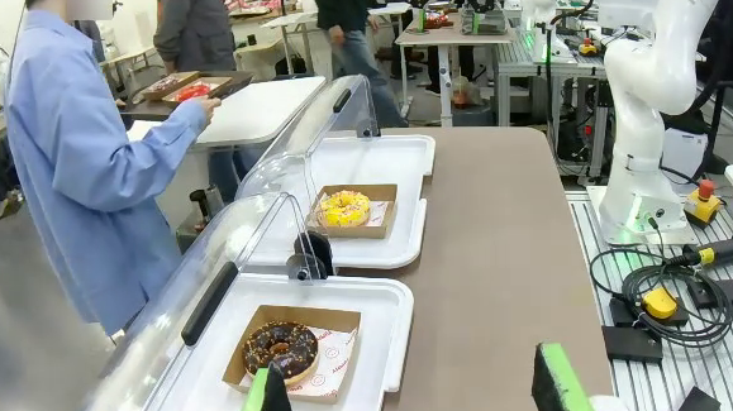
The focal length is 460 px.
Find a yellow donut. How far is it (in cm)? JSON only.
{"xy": [347, 209], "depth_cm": 76.8}
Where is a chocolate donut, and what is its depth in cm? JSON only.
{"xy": [288, 344], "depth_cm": 54.3}
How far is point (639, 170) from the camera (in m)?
0.82
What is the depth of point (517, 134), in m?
1.02
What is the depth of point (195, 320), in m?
0.34
